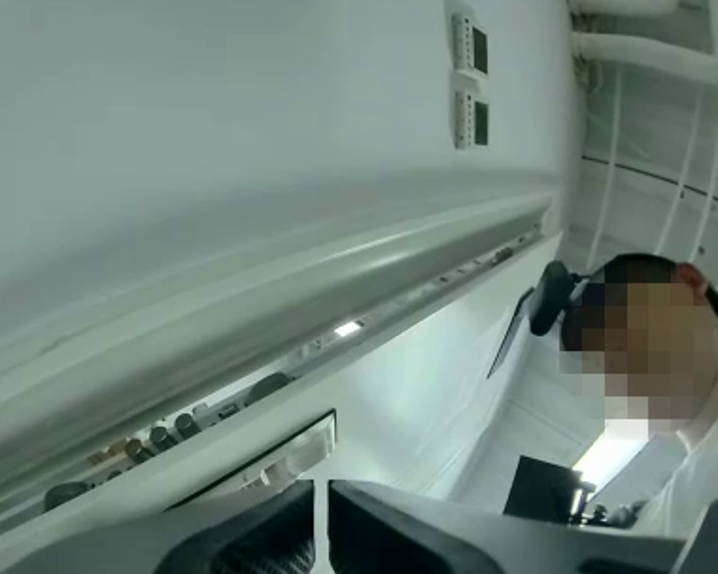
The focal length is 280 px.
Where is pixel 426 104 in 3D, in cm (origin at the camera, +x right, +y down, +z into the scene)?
(8.4, -22.3, 32.8)

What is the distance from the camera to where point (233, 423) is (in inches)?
8.04

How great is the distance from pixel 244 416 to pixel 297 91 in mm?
279

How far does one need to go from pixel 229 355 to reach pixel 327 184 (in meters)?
0.180

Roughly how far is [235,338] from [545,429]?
187.8 centimetres

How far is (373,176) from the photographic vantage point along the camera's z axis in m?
0.300

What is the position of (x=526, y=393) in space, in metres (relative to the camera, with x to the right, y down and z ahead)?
(0.983, 0.581, 1.471)

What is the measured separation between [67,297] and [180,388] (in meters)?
0.112

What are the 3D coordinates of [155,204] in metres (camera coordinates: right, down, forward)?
(-0.137, -0.062, 0.168)

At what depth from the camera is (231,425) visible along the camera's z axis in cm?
20.4

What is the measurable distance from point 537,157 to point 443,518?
2.620ft

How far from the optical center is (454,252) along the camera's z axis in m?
0.422

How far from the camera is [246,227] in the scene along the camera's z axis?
21.9 cm

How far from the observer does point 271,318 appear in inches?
9.53

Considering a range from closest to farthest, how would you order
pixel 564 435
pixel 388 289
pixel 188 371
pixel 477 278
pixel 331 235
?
1. pixel 188 371
2. pixel 331 235
3. pixel 388 289
4. pixel 477 278
5. pixel 564 435

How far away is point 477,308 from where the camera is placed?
461mm

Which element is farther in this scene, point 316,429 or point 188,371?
point 316,429

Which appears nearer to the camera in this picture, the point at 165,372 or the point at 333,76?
the point at 165,372

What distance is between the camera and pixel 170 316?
0.179m

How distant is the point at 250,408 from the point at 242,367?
0.124 feet

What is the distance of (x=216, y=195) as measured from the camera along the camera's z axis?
198 mm

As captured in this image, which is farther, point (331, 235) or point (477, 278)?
point (477, 278)

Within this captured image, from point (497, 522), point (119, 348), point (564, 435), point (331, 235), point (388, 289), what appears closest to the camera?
point (497, 522)
